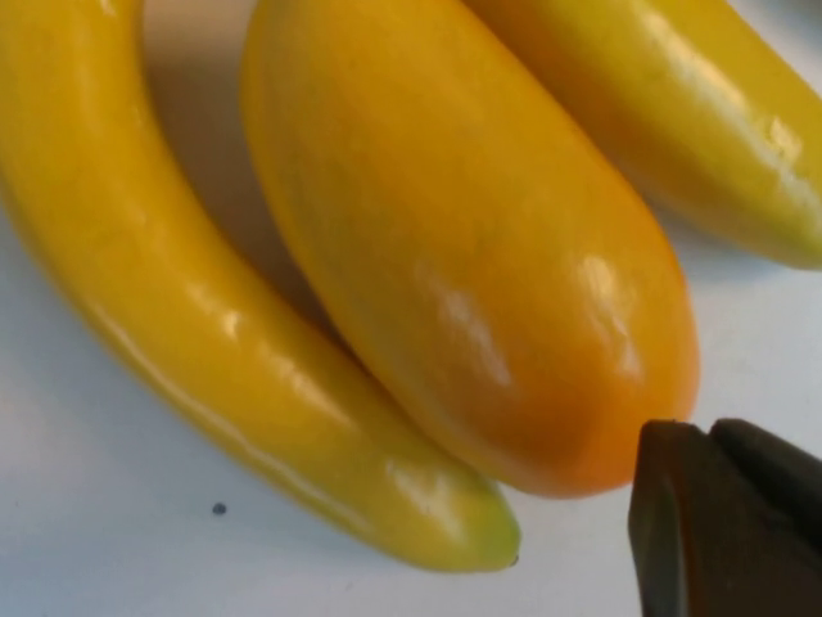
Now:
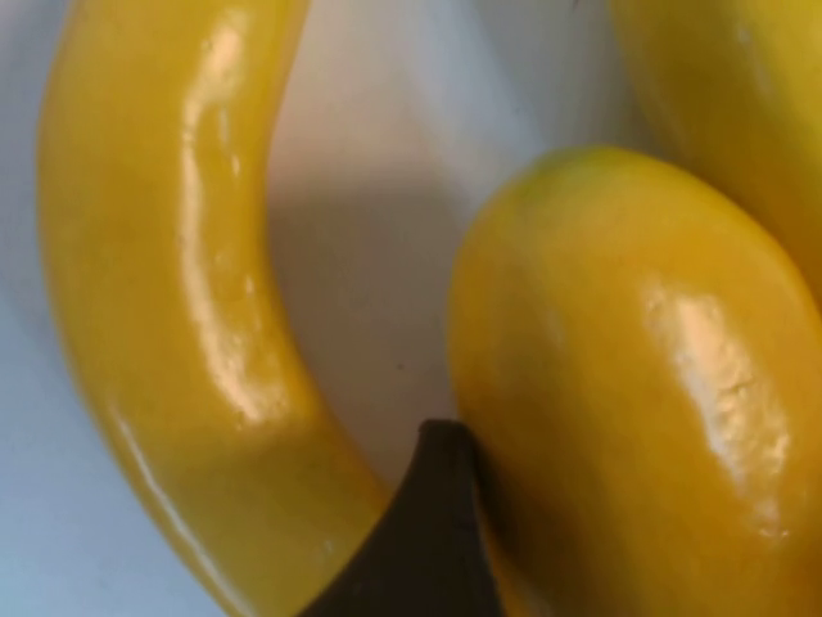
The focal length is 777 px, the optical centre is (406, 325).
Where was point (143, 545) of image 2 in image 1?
[89, 403]
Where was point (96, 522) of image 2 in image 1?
[46, 388]
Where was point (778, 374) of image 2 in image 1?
[534, 101]
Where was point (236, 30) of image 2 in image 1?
out of view
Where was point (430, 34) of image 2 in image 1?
out of view
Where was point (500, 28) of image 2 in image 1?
out of view
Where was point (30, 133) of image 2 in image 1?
out of view
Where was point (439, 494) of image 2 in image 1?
on the gripper
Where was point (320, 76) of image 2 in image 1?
out of view
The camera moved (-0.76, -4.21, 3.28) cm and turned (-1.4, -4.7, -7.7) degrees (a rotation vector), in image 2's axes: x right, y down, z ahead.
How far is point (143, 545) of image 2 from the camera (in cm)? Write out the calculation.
Match in image 1: (89, 403)
Lens distortion: small
With the camera's turn undone = (89, 403) rotated by (1.4, 4.7, 7.7) degrees = (155, 344)
Shift in y = 344 - 545 = -201 px
Pixels from centre = 344 - 325 = 19 px
Depth = (focal length × move down - pixels from centre × move ahead) / shift = (777 × (-4.21) - 19 × 3.28) / (-201) = (-3271.17 - 62.32) / (-201) = -3333.49 / (-201) = 16.6 cm
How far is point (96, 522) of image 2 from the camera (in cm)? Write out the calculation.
Match in image 1: (46, 388)
Lens distortion: small
With the camera's turn undone = (46, 388) rotated by (1.4, 4.7, 7.7) degrees = (117, 324)
Shift in y = 324 - 522 = -198 px
Pixels from centre = 324 - 325 = -1 px
Depth = (focal length × move down - pixels from centre × move ahead) / shift = (777 × (-4.21) - (-1) × 3.28) / (-198) = (-3271.17 - (-3.28)) / (-198) = -3267.89 / (-198) = 16.5 cm
